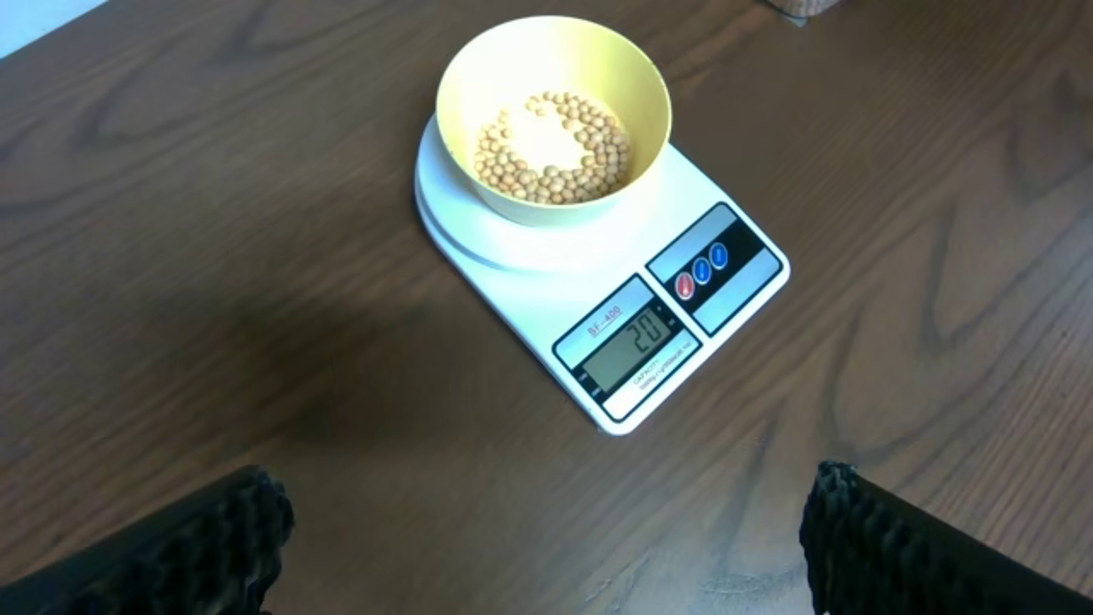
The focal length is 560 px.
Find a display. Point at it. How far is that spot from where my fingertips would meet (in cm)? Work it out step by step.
Where the fingertips would meet: pixel (545, 504), depth ≈ 9.5 cm
Display: pixel (639, 339), depth ≈ 30.5 cm
Forward = object depth - fingertip depth = 30.5 - 9.5 = 21.0 cm
Right of the fingertips ≈ 4.9 cm
Down from the fingertips ≈ -1.7 cm
Distance = sqrt(forward^2 + right^2 + down^2) = sqrt(21.0^2 + 4.9^2 + (-1.7)^2) = 21.6 cm
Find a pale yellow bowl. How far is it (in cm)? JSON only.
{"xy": [540, 53], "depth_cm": 31.3}
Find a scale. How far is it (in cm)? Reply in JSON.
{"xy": [624, 292], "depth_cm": 31.1}
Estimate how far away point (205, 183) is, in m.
0.35
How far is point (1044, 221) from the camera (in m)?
0.36
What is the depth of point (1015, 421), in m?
0.31
